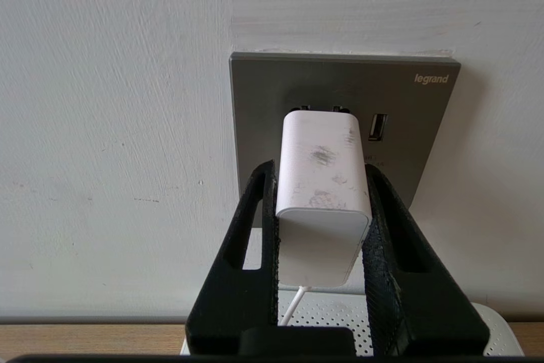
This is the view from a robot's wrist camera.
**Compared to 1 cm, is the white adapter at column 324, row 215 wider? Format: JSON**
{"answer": true}

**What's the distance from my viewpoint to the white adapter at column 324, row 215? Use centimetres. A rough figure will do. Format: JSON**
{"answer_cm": 9}

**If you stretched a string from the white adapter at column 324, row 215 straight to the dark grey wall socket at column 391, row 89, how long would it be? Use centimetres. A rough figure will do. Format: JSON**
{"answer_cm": 6}

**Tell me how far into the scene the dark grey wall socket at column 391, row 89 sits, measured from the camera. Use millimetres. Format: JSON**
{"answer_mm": 124}

